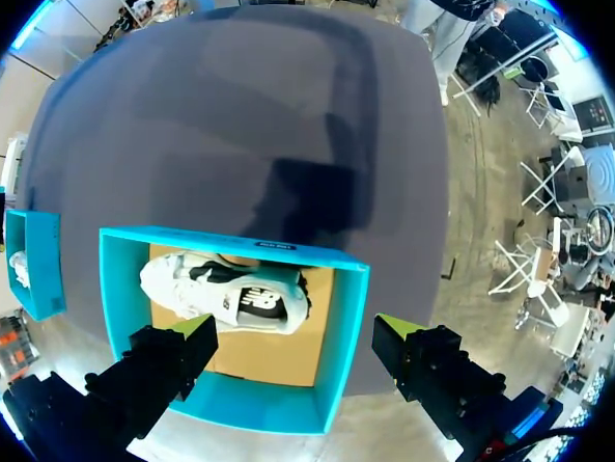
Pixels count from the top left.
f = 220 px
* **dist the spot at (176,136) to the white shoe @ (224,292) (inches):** 12.5
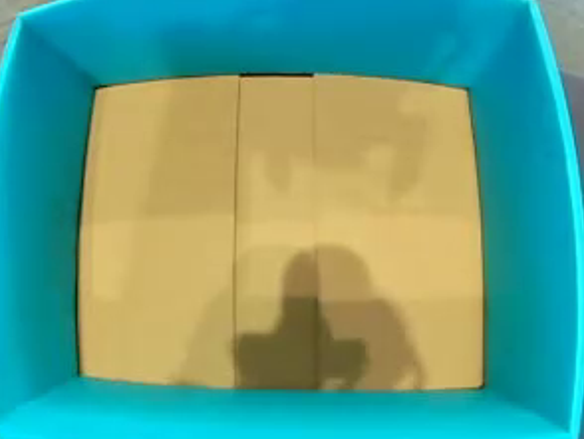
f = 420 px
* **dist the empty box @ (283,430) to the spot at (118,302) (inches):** 7.4
